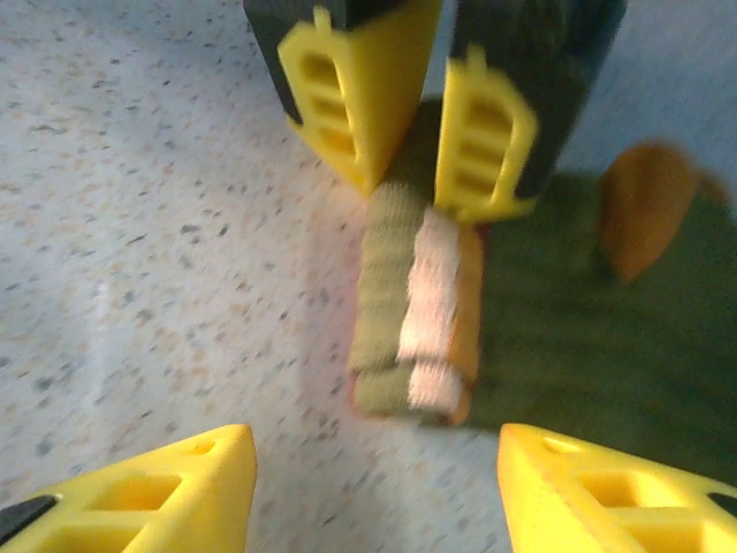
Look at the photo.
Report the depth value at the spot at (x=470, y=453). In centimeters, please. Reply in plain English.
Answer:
The spot at (x=470, y=453) appears at a camera distance of 13.3 cm.
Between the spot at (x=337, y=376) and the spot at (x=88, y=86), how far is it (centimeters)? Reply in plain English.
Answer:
Between the spot at (x=88, y=86) and the spot at (x=337, y=376), the distance is 13.0 cm.
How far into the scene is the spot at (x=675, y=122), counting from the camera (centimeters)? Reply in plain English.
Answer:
From the lens, the spot at (x=675, y=122) is about 19.1 cm away.
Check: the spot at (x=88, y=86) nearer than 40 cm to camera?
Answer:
Yes.
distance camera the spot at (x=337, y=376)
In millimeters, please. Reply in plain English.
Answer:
The spot at (x=337, y=376) is at a depth of 134 mm.
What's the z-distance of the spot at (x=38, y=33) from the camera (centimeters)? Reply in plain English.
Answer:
The spot at (x=38, y=33) lies at roughly 15.6 cm from the camera.
